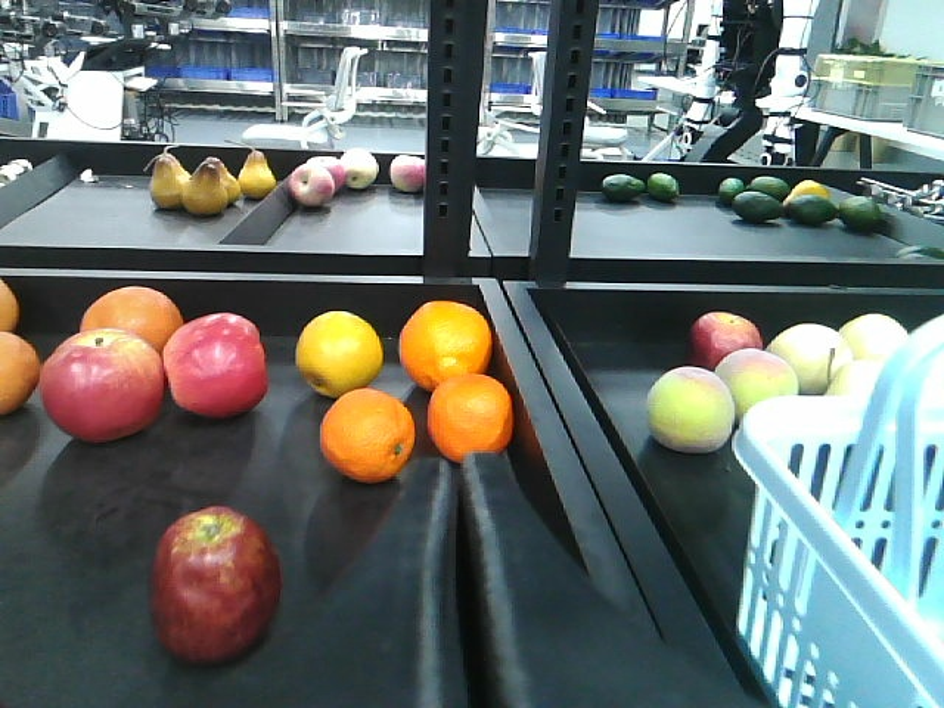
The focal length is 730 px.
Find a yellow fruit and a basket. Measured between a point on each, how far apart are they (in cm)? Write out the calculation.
Yellow fruit: pixel (339, 350), depth ≈ 67.9 cm
Basket: pixel (841, 612), depth ≈ 32.6 cm
Gap in the image plane ≈ 29.7 cm
Depth gap = 67.9 − 32.6 = 35.3 cm
Straight-line distance = √(gap in the image plane² + depth gap²) = √(29.7² + 35.3²) = 46.1 cm
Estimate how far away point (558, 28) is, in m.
0.768
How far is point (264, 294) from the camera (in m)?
0.833
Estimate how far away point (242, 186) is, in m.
1.416
